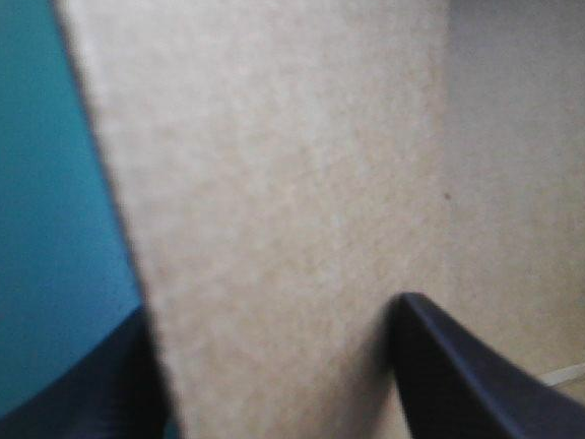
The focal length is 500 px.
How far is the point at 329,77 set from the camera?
0.082m

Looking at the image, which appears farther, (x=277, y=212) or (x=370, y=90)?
(x=370, y=90)

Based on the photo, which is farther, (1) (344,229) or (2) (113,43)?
(1) (344,229)

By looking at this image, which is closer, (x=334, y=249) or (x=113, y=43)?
(x=113, y=43)

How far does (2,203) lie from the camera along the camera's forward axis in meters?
0.354

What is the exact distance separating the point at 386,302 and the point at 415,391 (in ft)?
0.065

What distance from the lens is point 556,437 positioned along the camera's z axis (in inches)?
2.56

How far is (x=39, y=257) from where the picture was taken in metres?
0.345

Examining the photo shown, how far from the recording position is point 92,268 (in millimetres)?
351

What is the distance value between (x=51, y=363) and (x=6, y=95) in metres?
0.211

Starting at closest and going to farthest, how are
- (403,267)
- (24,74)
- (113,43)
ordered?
(113,43) → (403,267) → (24,74)

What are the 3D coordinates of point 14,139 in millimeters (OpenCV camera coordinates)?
(-209, -60, 373)

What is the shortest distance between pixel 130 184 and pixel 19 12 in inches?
18.12

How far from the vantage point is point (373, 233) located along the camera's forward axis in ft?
0.347

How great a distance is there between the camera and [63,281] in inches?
13.50

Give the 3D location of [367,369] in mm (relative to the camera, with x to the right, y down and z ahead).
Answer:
(16, 32, 108)

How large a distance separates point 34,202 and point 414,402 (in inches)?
13.07

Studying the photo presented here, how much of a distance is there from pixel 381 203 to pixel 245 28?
0.058 metres

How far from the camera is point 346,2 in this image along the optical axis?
0.087 m

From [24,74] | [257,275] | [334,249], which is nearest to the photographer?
[257,275]

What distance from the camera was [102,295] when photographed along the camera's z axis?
34.5 centimetres

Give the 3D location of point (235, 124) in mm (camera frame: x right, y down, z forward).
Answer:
(-7, -11, 60)

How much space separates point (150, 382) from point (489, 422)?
0.063 m
